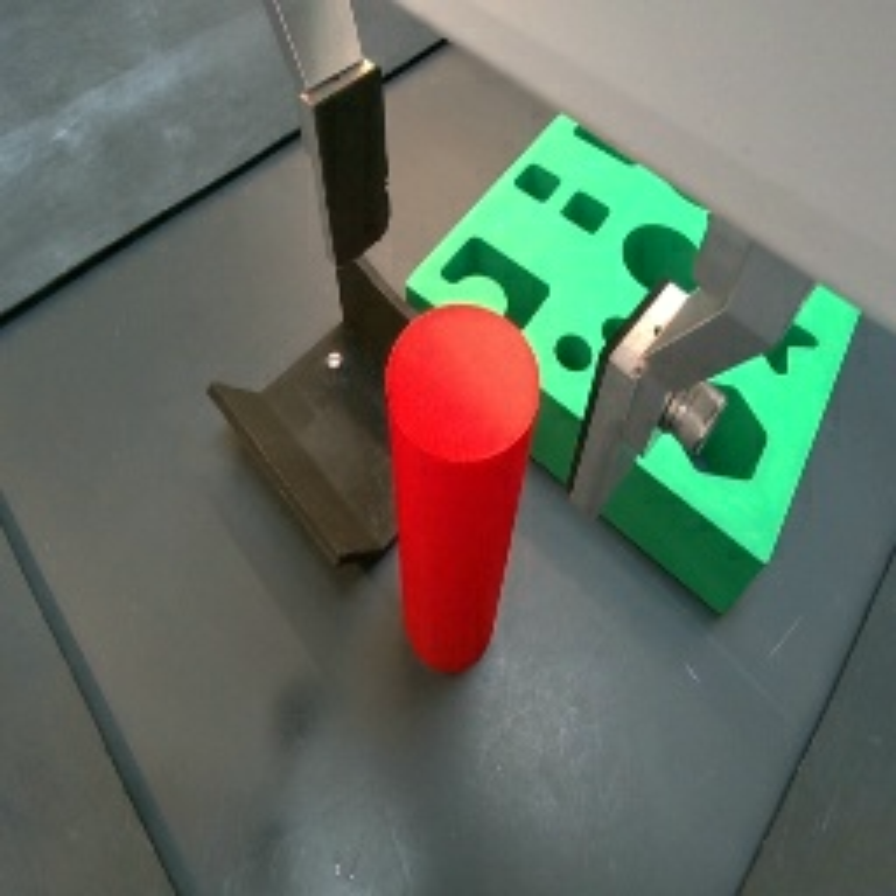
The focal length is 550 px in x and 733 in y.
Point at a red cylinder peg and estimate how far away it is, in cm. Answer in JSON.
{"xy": [456, 484], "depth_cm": 17.2}
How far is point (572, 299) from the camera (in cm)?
33.4
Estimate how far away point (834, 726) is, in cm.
26.3
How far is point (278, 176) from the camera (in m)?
0.464
